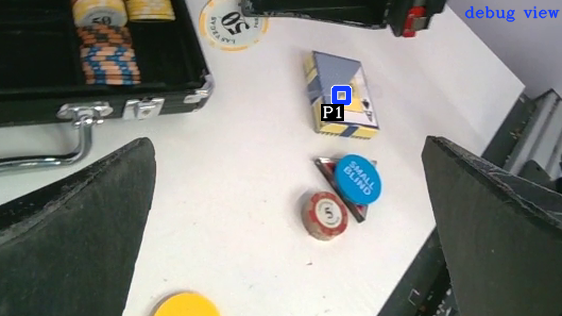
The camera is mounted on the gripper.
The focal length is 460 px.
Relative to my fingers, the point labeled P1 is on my right.
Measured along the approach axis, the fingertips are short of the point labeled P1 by 8.6 inches.
